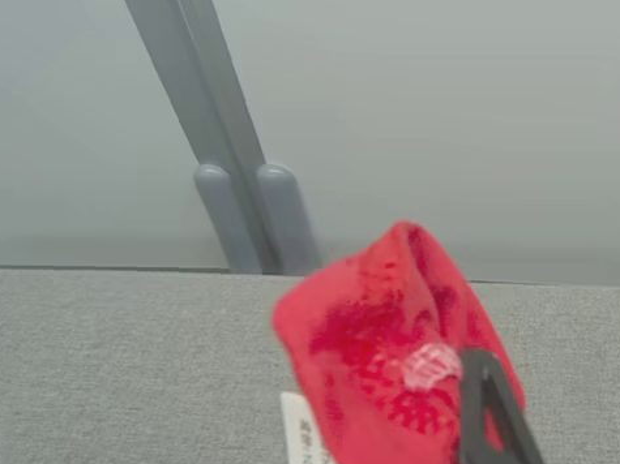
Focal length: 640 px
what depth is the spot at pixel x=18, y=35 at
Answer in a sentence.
The camera is separated from the spot at pixel x=18, y=35 by 65.0 centimeters.
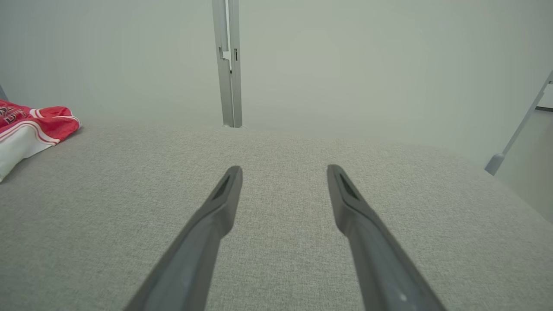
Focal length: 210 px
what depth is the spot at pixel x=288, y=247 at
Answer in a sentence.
The camera is separated from the spot at pixel x=288, y=247 by 21.8 centimeters.
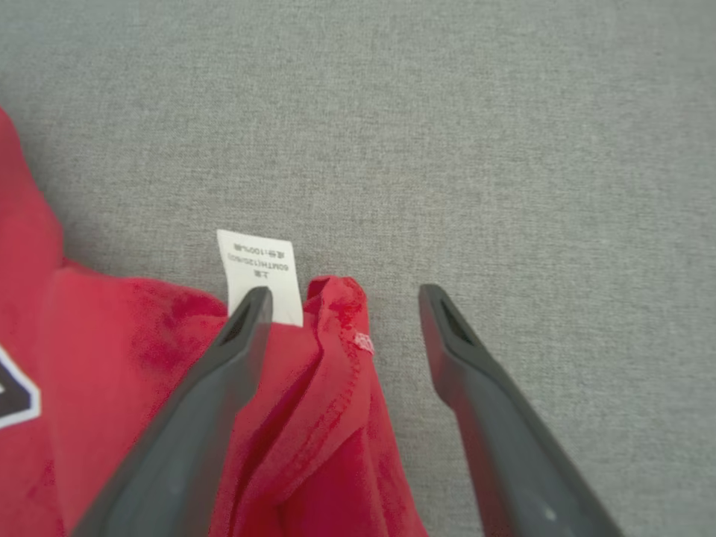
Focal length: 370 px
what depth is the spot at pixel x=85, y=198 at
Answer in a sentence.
The camera is separated from the spot at pixel x=85, y=198 by 15.6 centimeters.
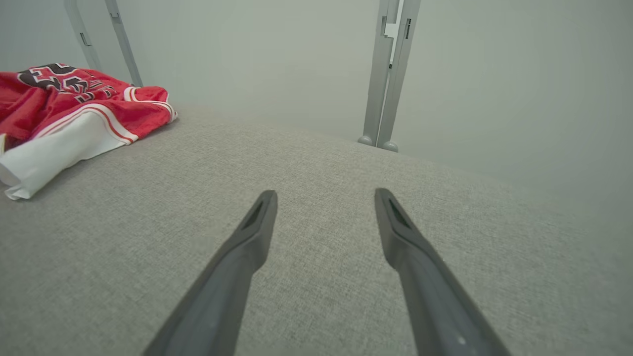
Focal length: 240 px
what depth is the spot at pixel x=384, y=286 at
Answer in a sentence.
The camera is separated from the spot at pixel x=384, y=286 by 14.5 centimeters.
